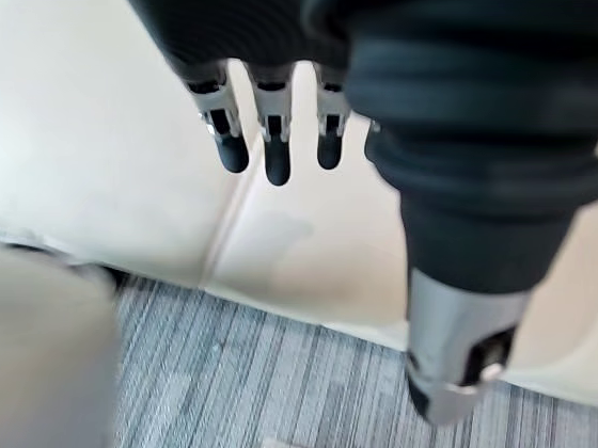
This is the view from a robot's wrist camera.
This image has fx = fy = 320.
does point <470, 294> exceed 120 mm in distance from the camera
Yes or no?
No
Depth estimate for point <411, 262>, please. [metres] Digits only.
0.086
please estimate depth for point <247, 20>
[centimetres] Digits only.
6.3
